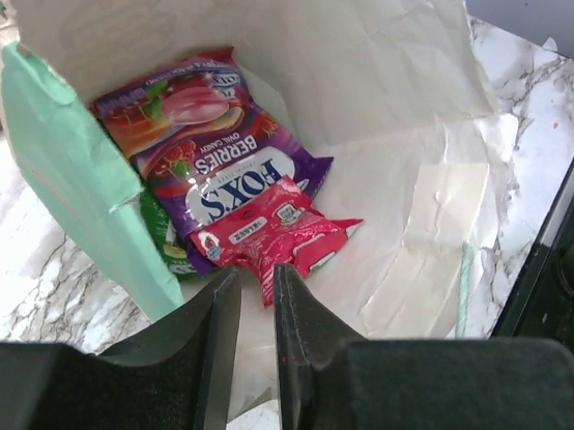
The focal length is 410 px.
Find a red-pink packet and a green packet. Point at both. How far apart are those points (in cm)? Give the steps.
Red-pink packet: pixel (278, 227), depth ~ 28.1 cm
Green packet: pixel (155, 219), depth ~ 28.5 cm
Gap in the image plane ~ 8.6 cm
Depth gap = 28.5 - 28.1 = 0.4 cm
Distance = sqrt(gap in the image plane**2 + depth gap**2) = sqrt(8.6**2 + 0.4**2) = 8.6 cm
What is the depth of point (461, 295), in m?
0.176
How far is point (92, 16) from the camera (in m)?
0.234
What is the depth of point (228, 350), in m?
0.114
